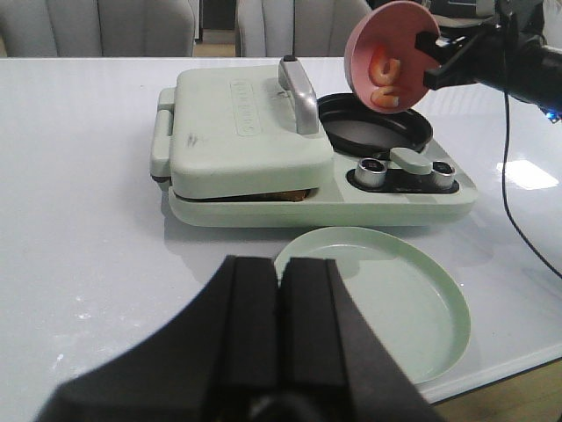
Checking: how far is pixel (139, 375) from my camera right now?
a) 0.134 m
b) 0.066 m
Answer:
b)
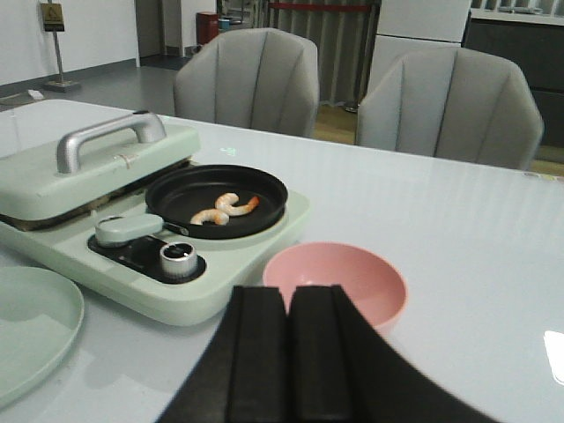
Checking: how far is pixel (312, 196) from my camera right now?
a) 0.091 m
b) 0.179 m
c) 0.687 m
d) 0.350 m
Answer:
c)
